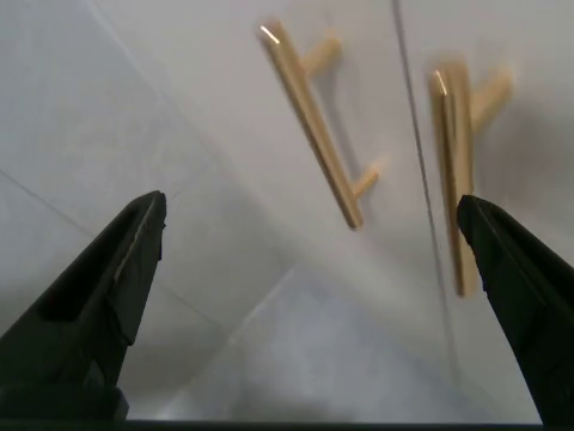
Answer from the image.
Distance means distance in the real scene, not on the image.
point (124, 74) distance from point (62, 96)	7.3 cm
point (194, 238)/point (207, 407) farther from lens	Point (207, 407)
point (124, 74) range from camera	46.4 cm
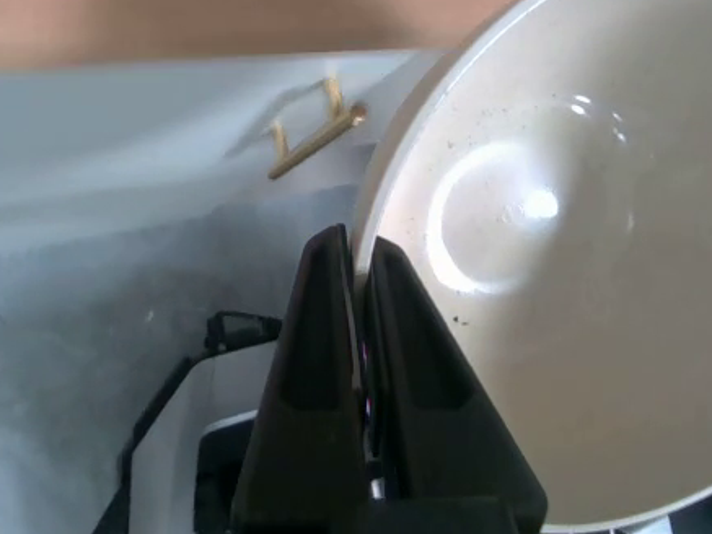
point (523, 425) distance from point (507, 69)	10.3 cm
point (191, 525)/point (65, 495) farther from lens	Point (65, 495)
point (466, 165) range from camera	14.9 cm
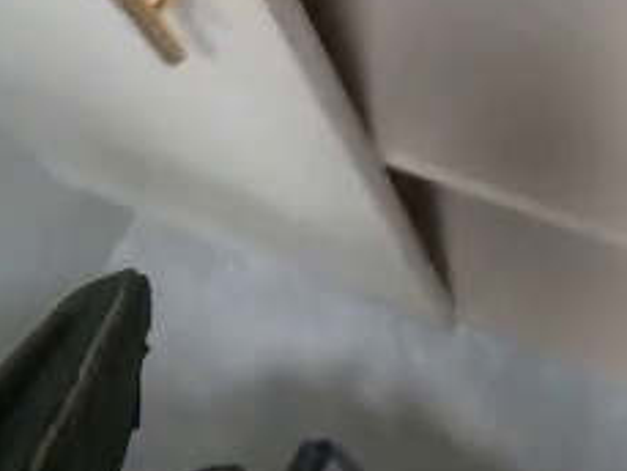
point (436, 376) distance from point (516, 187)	38.2 cm
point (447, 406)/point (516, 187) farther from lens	Point (447, 406)
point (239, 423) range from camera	92.4 cm
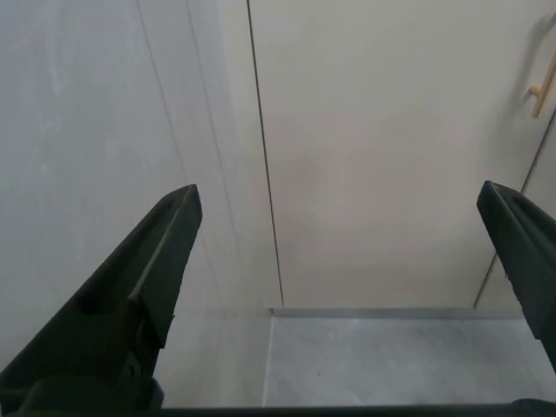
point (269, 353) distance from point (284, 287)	16.6 cm
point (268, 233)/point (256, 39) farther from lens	Point (268, 233)
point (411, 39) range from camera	40.4 cm
